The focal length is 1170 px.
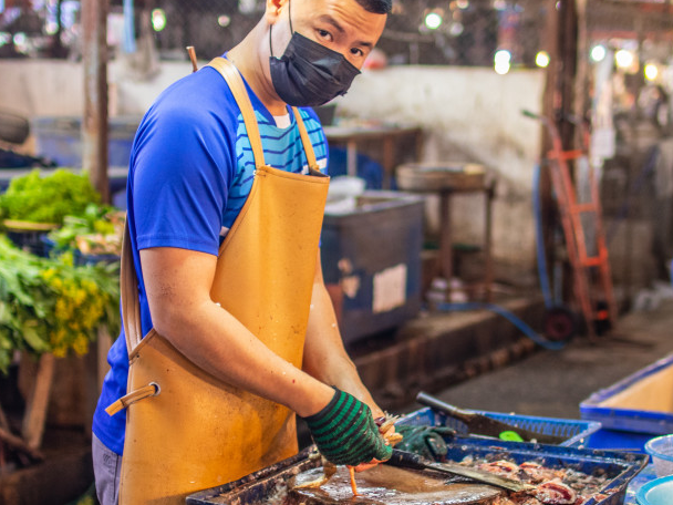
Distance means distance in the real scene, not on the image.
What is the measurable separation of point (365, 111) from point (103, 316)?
7123mm

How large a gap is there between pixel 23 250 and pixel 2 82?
7007mm

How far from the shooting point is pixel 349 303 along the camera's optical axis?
8.35 metres

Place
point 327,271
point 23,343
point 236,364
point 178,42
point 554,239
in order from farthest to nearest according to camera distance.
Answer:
point 178,42 > point 554,239 > point 327,271 > point 23,343 > point 236,364

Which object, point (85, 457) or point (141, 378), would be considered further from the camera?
point (85, 457)

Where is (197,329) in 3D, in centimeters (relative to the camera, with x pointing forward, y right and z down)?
(229, -27, 15)

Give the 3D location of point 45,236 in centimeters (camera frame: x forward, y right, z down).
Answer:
(647, -160, -9)

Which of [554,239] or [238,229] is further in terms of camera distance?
[554,239]

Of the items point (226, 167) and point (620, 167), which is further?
point (620, 167)

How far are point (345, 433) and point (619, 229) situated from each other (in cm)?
1086

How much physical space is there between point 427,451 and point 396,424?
1.14ft

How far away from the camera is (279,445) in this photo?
108 inches

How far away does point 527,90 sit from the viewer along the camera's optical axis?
1132 centimetres

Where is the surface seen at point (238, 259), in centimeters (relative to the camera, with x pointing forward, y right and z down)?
(244, -20, 2)

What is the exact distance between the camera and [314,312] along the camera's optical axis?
2.86 metres

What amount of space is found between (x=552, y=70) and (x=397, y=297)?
10.4 ft

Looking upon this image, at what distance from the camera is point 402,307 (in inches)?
358

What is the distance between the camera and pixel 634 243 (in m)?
12.9

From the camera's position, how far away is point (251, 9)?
15092 mm

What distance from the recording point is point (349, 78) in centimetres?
249

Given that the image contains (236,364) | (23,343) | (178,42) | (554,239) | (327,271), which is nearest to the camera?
(236,364)

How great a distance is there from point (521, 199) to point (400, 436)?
9.11 metres

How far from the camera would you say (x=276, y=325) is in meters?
2.56
